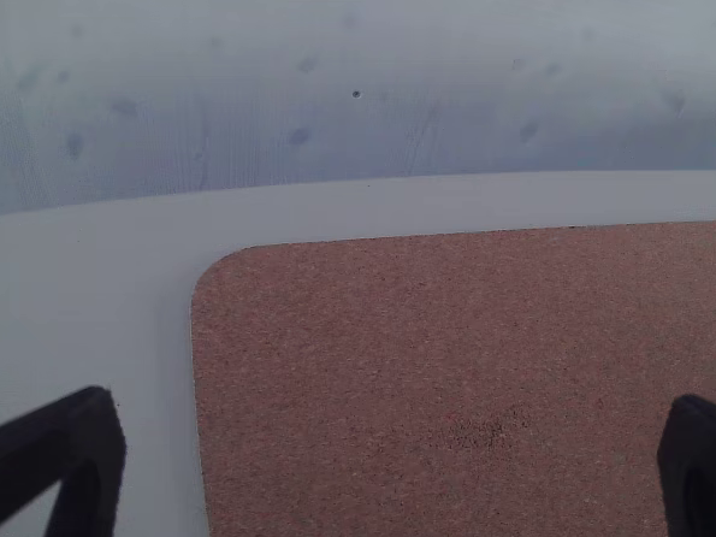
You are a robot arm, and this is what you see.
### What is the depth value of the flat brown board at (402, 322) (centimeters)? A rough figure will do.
33

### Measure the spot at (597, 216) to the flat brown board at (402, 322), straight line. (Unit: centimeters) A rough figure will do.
15

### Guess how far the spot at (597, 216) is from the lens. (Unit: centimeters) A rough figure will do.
39

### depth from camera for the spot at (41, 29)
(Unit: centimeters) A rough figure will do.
53

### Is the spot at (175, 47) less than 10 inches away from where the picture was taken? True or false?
False.

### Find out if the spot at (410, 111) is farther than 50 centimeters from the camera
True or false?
True.

